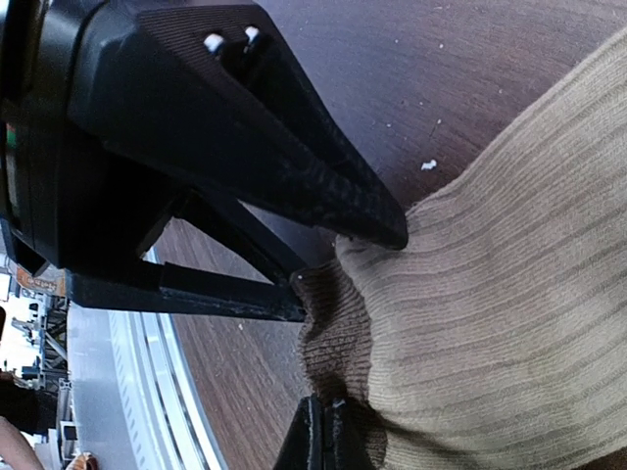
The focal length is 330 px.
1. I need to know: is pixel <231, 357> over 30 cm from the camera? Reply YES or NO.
NO
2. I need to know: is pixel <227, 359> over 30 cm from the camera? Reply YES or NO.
NO
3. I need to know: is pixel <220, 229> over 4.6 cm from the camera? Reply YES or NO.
YES
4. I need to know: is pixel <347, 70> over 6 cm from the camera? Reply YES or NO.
YES
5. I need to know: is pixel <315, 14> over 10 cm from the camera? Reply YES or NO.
YES
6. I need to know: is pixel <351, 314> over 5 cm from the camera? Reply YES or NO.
YES
